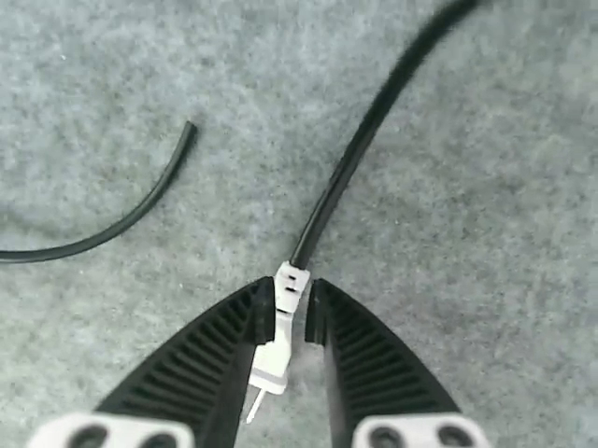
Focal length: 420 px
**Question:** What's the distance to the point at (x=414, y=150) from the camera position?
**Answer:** 12.7 cm

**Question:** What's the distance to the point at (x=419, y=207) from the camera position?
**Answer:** 13.1 cm

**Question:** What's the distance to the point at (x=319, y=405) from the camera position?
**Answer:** 14.9 cm

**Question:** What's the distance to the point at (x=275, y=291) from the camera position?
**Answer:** 13.2 cm

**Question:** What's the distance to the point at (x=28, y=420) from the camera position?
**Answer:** 14.9 cm

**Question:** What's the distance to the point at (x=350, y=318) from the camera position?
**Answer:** 10.7 cm

